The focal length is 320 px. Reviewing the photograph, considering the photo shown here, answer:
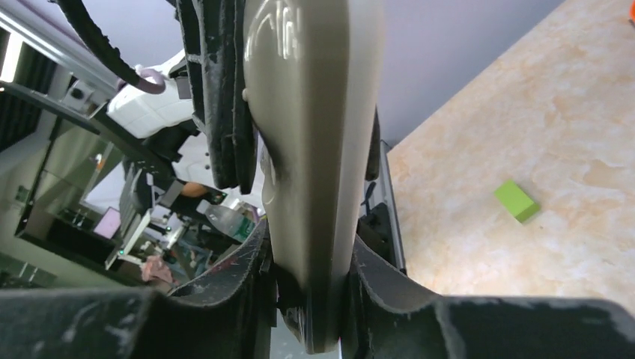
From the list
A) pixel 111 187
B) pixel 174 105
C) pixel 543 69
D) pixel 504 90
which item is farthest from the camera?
pixel 111 187

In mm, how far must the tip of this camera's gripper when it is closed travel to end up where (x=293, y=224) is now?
76

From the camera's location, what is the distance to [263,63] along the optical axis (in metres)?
0.05

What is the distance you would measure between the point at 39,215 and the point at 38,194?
23.4 cm

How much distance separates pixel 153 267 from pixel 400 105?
3.01 m

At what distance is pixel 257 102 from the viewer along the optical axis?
59 millimetres

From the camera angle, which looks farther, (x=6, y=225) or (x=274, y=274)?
(x=6, y=225)

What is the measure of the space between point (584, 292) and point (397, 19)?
1.669 ft

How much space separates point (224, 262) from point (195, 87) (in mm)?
73

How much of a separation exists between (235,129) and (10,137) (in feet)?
14.19

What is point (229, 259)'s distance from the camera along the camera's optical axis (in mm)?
97

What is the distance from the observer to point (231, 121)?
6.5cm

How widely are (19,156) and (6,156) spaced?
9.2 cm

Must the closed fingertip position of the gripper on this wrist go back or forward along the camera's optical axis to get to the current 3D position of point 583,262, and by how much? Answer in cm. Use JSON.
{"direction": "forward", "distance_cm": 13.2}

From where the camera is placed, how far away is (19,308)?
0.03 meters

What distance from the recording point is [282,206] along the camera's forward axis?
7.4cm

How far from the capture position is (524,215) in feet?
1.13

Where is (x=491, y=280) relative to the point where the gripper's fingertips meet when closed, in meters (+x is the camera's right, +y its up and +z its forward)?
(0.188, -0.085, 0.192)

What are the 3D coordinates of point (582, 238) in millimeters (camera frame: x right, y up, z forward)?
(242, -52, 293)

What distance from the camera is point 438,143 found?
55.9cm

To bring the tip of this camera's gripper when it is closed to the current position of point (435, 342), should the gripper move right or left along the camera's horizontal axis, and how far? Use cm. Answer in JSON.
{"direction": "right", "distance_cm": 1.7}

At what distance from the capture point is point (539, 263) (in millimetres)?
311

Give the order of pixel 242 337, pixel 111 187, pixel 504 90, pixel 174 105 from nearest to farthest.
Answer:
pixel 242 337 → pixel 174 105 → pixel 504 90 → pixel 111 187

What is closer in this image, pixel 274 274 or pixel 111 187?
pixel 274 274

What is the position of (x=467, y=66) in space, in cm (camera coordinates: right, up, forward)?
(29.0, 22.3, 62.1)

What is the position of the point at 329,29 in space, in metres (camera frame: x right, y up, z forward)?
(0.002, 0.021, 0.044)

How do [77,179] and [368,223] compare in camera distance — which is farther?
[77,179]
